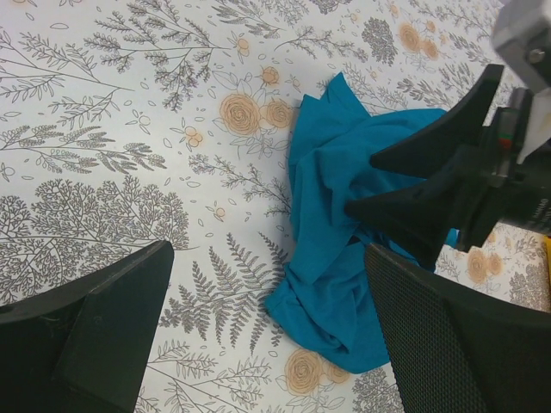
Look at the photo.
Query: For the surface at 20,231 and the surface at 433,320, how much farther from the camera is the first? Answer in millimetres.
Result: Compared with the surface at 433,320, the surface at 20,231 is farther from the lens by 131 mm.
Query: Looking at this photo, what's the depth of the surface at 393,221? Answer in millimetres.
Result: The camera is separated from the surface at 393,221 by 251 mm.
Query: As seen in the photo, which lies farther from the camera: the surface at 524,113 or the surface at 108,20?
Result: Between the surface at 524,113 and the surface at 108,20, the greater distance from the camera belongs to the surface at 108,20.
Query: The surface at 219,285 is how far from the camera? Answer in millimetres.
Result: From where the picture was taken, the surface at 219,285 is about 275 mm away.
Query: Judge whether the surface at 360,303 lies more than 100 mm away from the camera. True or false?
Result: true
